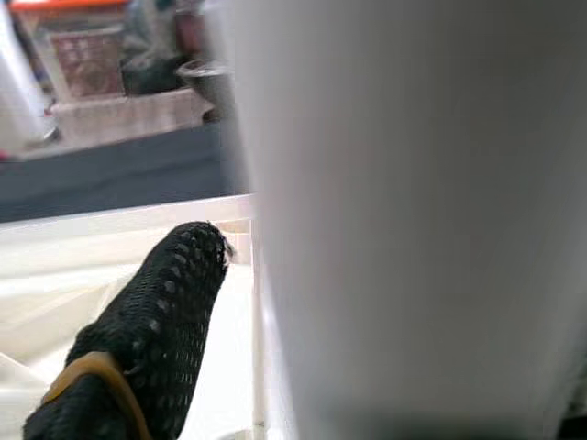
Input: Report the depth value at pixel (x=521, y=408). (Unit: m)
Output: about 0.061m
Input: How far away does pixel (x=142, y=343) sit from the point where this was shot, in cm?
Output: about 6.1cm
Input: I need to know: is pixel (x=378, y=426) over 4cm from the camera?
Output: yep
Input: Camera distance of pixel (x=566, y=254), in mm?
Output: about 47mm
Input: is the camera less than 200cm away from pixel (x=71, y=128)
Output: yep
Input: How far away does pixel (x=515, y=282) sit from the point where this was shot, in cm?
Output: about 5.1cm
